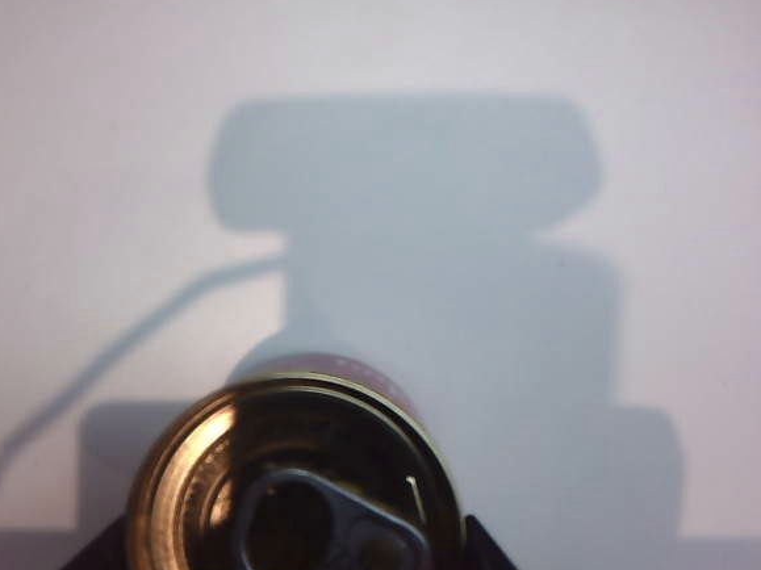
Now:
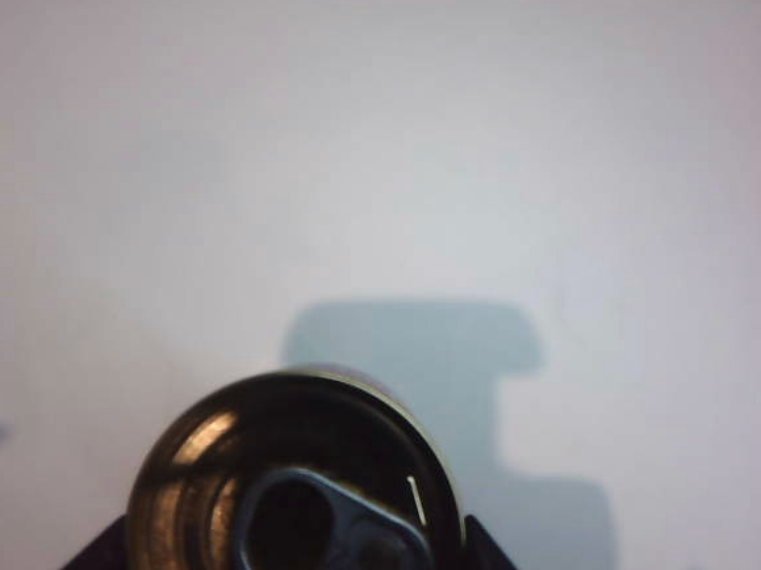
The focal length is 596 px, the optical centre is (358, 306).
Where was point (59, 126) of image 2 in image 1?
out of view
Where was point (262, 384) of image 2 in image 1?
moved
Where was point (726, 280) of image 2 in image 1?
out of view
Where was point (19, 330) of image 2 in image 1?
out of view
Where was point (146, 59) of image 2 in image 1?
out of view
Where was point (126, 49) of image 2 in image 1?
out of view
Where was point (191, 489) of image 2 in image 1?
moved
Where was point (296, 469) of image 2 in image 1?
moved
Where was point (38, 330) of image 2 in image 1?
out of view
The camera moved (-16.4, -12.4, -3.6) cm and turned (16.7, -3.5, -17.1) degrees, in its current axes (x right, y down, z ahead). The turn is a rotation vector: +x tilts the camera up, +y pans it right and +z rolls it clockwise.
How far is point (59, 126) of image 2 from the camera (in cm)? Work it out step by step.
Same point in image 1: out of view, so can't triangulate
Estimated depth ~ 24.2 cm
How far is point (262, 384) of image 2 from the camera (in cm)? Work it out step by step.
Same point in image 1: it moved, so can't triangulate
Estimated depth ~ 10.5 cm
